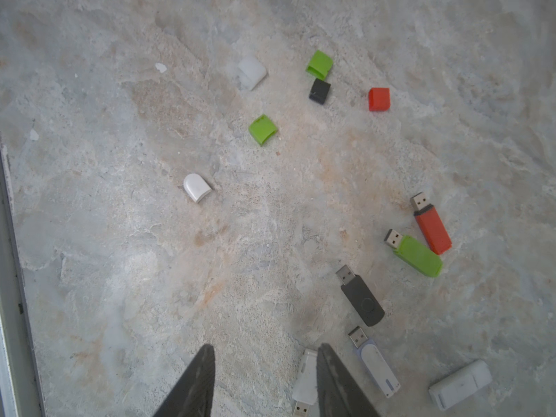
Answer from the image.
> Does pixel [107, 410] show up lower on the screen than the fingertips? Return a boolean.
true
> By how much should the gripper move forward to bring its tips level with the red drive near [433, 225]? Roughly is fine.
roughly 5 inches
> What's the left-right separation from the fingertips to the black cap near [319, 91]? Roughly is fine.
2 inches to the right
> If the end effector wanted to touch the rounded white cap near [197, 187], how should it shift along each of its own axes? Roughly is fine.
2 inches to the left, then 1 inch up, then 5 inches forward
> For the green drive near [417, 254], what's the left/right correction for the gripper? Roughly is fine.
5 inches to the right
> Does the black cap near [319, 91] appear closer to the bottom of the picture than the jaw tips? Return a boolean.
false
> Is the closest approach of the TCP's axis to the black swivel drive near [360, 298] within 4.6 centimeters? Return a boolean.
false
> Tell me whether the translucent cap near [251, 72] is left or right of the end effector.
left
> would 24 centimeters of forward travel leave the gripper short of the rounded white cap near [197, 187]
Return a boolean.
false
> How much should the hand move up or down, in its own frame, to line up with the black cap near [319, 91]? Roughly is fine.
4 inches up
